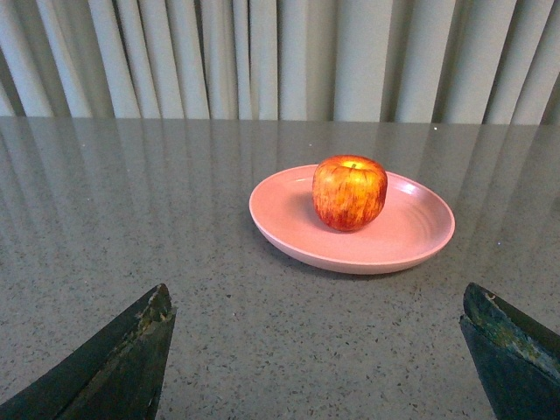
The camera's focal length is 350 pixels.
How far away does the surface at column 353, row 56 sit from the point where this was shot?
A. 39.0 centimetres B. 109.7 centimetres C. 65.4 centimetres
C. 65.4 centimetres
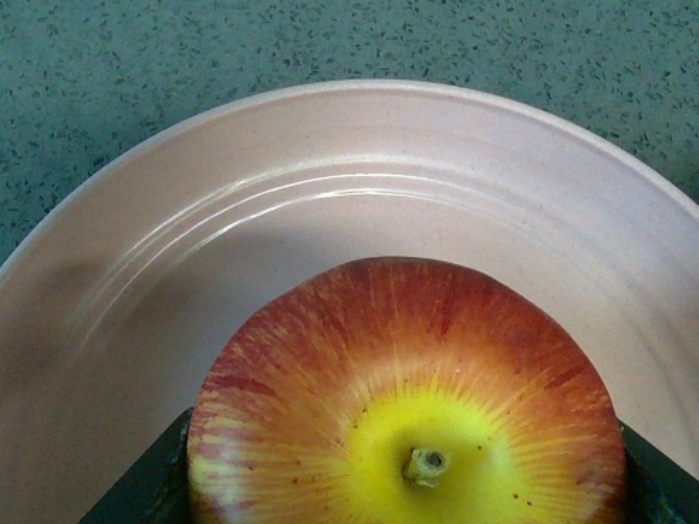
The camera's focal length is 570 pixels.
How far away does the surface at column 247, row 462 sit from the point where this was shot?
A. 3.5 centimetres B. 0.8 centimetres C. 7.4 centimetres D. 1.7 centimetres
C. 7.4 centimetres
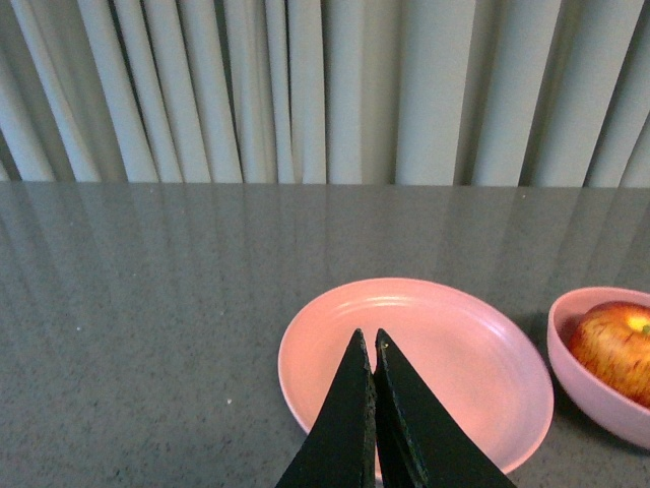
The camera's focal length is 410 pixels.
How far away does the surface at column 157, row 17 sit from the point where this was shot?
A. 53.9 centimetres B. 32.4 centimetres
A. 53.9 centimetres
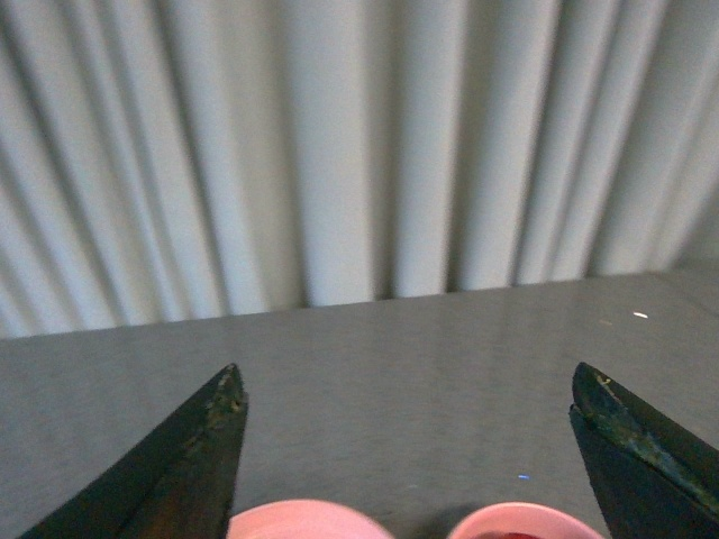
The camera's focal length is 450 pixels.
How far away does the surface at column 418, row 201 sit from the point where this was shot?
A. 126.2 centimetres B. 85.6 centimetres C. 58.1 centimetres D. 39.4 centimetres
C. 58.1 centimetres
